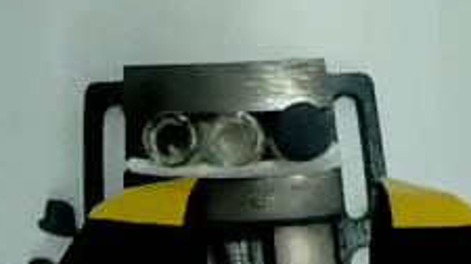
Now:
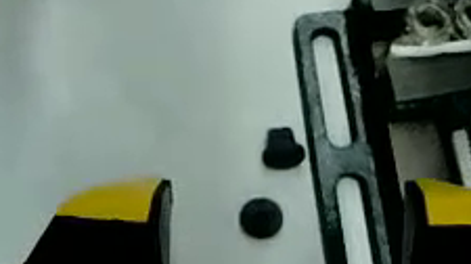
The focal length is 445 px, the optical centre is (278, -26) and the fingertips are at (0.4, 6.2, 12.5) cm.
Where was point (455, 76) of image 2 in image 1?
[199, 203]
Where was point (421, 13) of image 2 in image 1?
[163, 128]
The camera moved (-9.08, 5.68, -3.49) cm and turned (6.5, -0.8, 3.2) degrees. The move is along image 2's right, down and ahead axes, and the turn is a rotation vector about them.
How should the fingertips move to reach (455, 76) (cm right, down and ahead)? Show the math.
In image 1: (199, 203)
Lens distortion: too large to triangulate
Estimated depth ≈ 16.5 cm
Right of the camera ≈ 7.1 cm
Down from the camera ≈ 4.1 cm
From the fingertips = (right, down, depth) - fingertips = (7.1, 4.1, 16.5) - (0.4, 6.2, 12.5) = (6.7, -2.1, 4.0) cm
Between the fingers? no
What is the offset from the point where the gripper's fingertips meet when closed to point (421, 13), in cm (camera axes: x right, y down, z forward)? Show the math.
In image 1: (163, 128)
Lens distortion: large, but it has little effect on this depth
With the camera's turn undone = (163, 128) rotated by (-6.5, 0.8, -3.2) degrees = (175, 193)
Disparity in x = 175 - 421 = -246 px
Pixels from centre = 175 - 278 = -103 px
Depth = (focal length * move right - pixels from centre * move ahead) / disparity = (445 * (-9.08) - (-103) * (-3.49)) / (-246) = (-4040.6 - 359.47) / (-246) = -4400.07 / (-246) = 17.9 cm
Right of the camera ≈ 6.0 cm
Down from the camera ≈ 1.6 cm
From the fingertips = (right, down, depth) - fingertips = (6.0, 1.6, 17.9) - (0.4, 6.2, 12.5) = (5.6, -4.6, 5.4) cm
Between the fingers? no
